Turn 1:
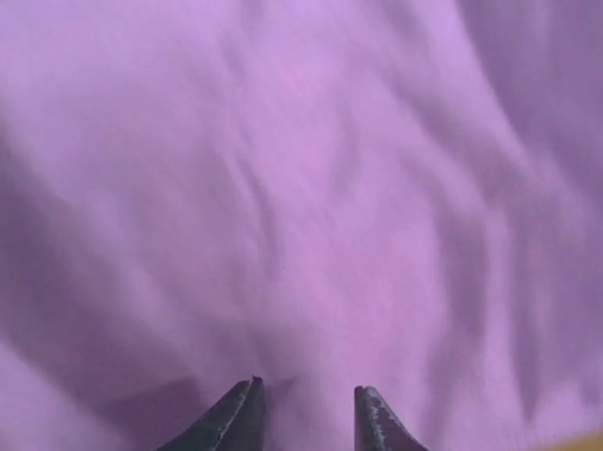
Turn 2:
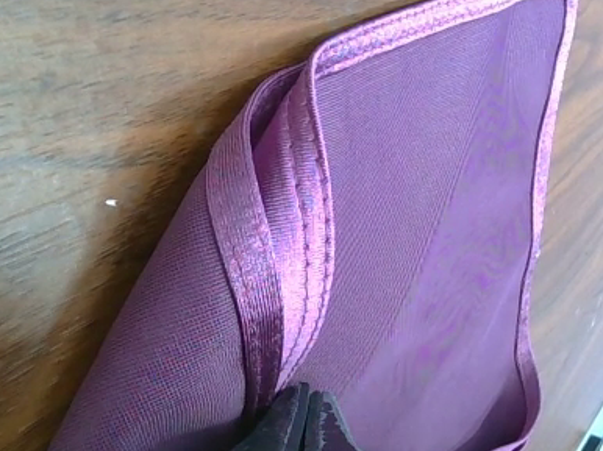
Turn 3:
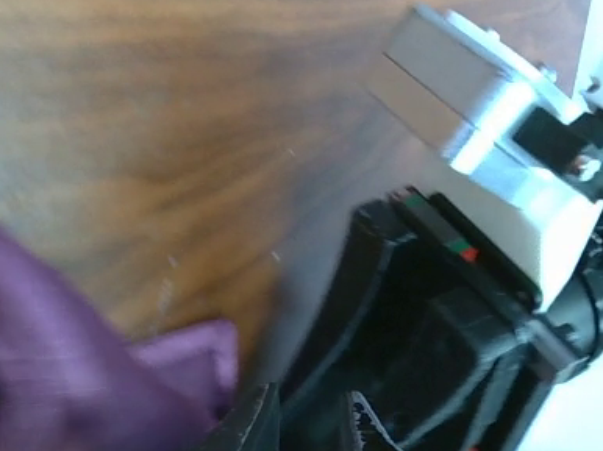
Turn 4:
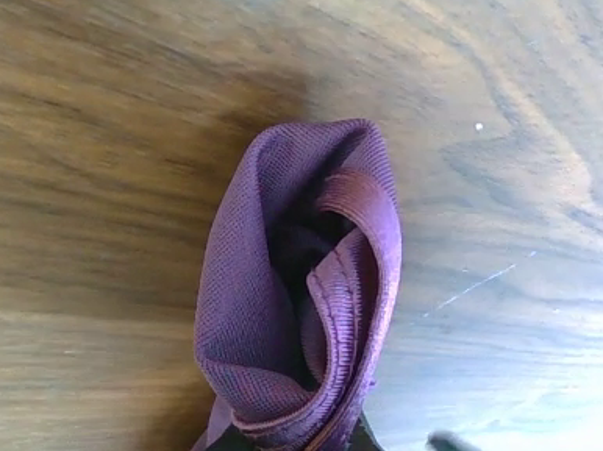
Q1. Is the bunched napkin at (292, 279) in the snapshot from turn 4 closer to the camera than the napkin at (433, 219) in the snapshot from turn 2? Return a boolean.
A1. true

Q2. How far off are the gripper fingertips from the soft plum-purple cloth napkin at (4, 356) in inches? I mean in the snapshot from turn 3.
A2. about 2.6 inches

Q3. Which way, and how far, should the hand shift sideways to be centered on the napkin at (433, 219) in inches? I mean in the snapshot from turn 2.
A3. 1.4 inches right

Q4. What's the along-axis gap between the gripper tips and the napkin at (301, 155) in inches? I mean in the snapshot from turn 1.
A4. about 2.2 inches

